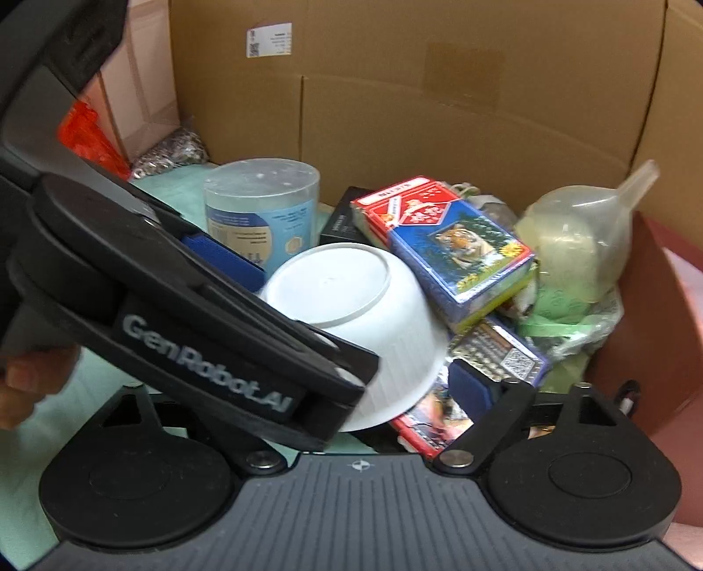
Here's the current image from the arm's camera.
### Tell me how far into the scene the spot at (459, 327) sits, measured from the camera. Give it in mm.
170 millimetres.

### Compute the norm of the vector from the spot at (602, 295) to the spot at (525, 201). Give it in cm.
11 centimetres.

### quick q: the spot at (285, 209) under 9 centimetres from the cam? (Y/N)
N.

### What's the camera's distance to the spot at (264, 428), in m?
0.07 metres.

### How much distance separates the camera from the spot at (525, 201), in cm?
25 centimetres.

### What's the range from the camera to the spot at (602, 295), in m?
0.18 metres.

